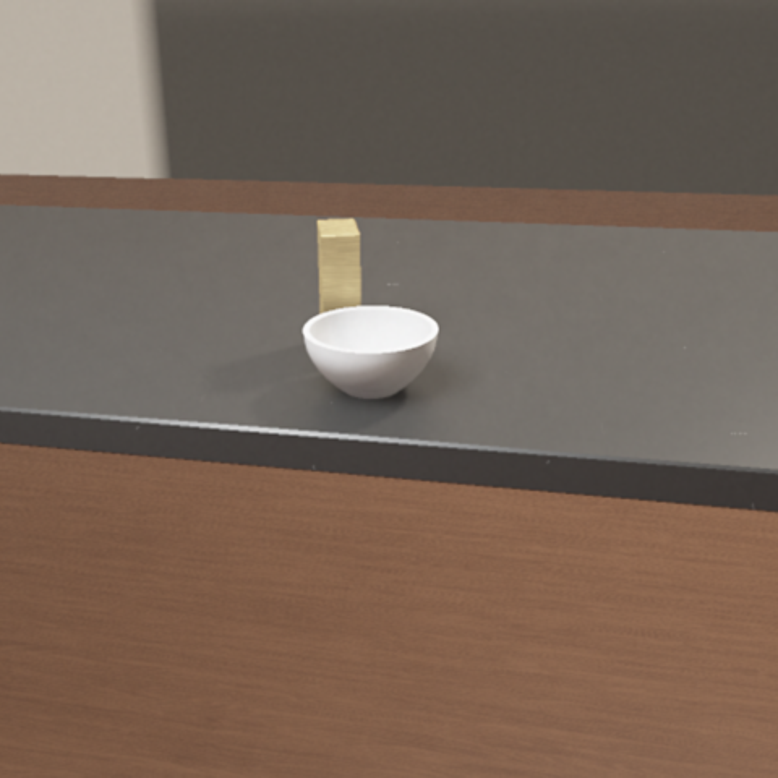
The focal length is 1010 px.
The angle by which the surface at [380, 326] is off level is 73 degrees.
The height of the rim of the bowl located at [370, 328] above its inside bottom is 4.4 cm.
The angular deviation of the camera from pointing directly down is 67 degrees.
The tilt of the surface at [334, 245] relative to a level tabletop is 90 degrees.
